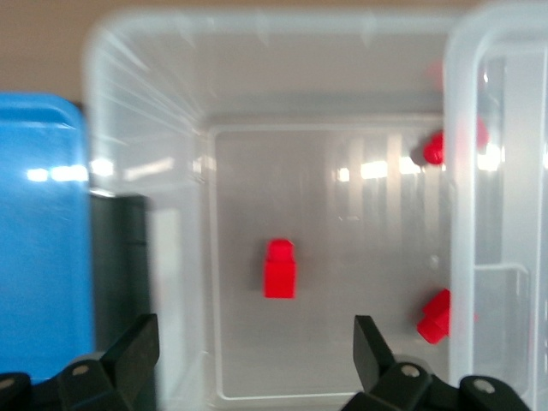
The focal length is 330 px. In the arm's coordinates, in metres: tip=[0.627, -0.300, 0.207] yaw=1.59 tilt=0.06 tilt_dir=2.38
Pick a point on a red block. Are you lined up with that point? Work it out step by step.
Red block: at (279, 268)
Going straight down, the gripper lands at: (260, 256)
Gap right in the image ≈ 0.020 m
Gap up in the image ≈ -0.005 m
Image right, in the arm's axes = (cos(yaw), sin(yaw)) = (cos(1.59), sin(1.59)) = (-0.019, 1.000)
Image up, in the arm's axes = (-sin(yaw), cos(yaw)) = (-1.000, -0.019)
Move = gap right × image right + gap up × image up = 0.020 × (-0.019, 1.000) + (-0.005) × (-1.000, -0.019) = (0.005, 0.020) m
New position = tip + move = (0.627, -0.300) + (0.005, 0.020) = (0.632, -0.280) m
Distance to move = √(0.005² + 0.020²) = 0.021 m
Lined up (within 0.02 m)? 0.021 ≥ 0.02, so no
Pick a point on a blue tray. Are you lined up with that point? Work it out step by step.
Blue tray: at (38, 240)
Going straight down, the gripper lands at: (260, 256)
Gap right in the image ≈ -0.242 m
Gap up in the image ≈ 0.026 m
Image right, in the arm's axes = (cos(yaw), sin(yaw)) = (cos(1.59), sin(1.59)) = (-0.019, 1.000)
Image up, in the arm's axes = (-sin(yaw), cos(yaw)) = (-1.000, -0.019)
Move = gap right × image right + gap up × image up = -0.242 × (-0.019, 1.000) + 0.026 × (-1.000, -0.019) = (-0.021, -0.242) m
New position = tip + move = (0.627, -0.300) + (-0.021, -0.242) = (0.606, -0.542) m
Distance to move = √((-0.021)² + (-0.242)²) = 0.243 m
Lined up (within 0.02 m)? 0.243 ≥ 0.02, so no
